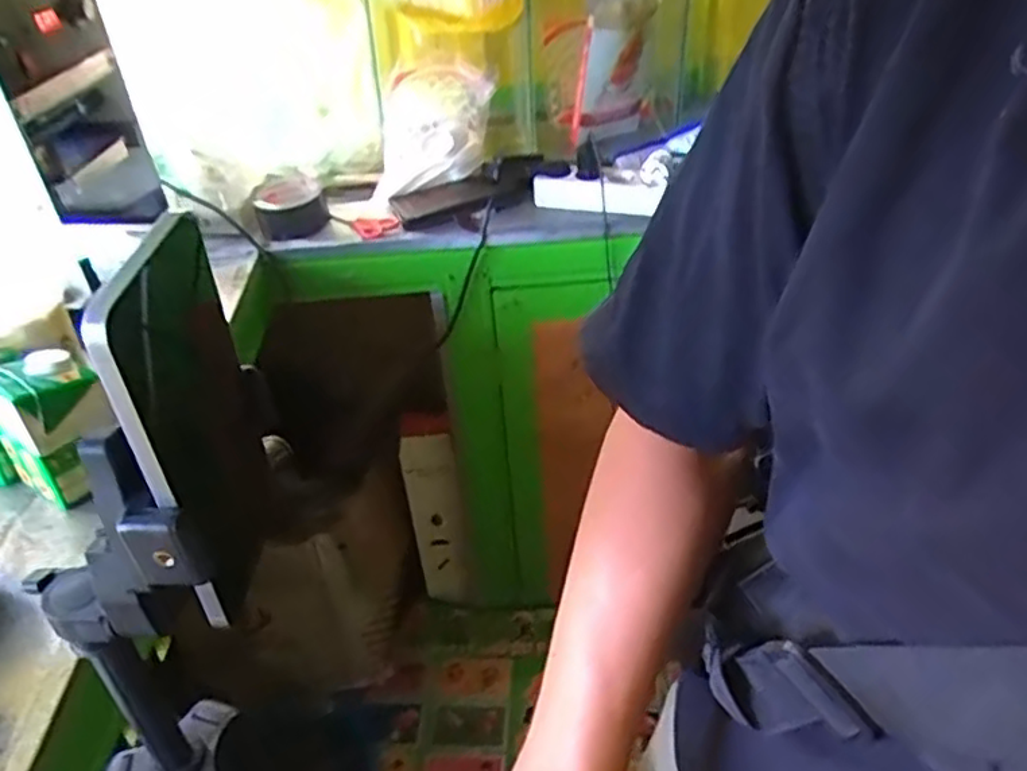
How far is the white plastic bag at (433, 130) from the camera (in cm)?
106.0
